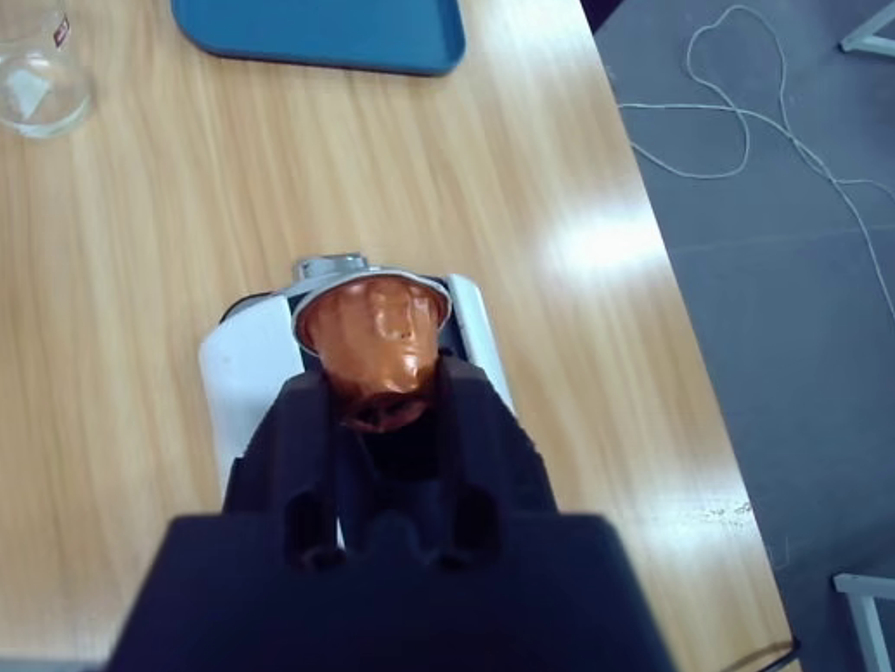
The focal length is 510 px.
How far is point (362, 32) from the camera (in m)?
0.432
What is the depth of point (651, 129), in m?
1.570
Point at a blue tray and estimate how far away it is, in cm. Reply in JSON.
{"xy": [341, 11], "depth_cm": 43.1}
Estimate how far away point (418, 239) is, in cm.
41.0
